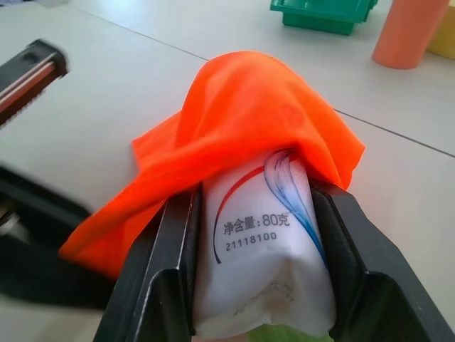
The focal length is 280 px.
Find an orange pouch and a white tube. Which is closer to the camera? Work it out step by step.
Orange pouch: at (242, 120), depth: about 8.0 cm
White tube: at (259, 249), depth: about 5.9 cm
Depths: 5.9 < 8.0
Answer: white tube
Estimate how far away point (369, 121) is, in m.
0.24
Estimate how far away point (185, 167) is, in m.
0.08
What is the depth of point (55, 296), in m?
0.08
